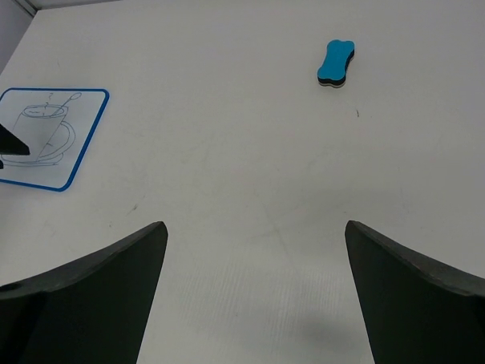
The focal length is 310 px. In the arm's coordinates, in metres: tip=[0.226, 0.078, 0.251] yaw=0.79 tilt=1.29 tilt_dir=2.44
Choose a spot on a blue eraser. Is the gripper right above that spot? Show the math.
Blue eraser: pixel (330, 74)
Where the gripper would land: (312, 285)
Offset right in the picture: about 0.049 m
Offset up in the picture: about 0.289 m
Picture right, in the arm's axes = (cos(yaw), sin(yaw)) = (cos(0.79), sin(0.79)) = (0.704, 0.710)
Picture up, in the arm's axes = (-sin(yaw), cos(yaw)) = (-0.710, 0.704)
Move = offset right * picture right + offset up * picture up = 0.049 * (0.704, 0.710) + 0.289 * (-0.710, 0.704) = (-0.171, 0.238) m
Goal = tip + move = (0.226, 0.078) + (-0.171, 0.238) = (0.055, 0.316) m
Distance to move = sqrt((-0.171)^2 + 0.238^2) = 0.293 m
Lined up (within 0.02 m)? 0.293 >= 0.02, so no
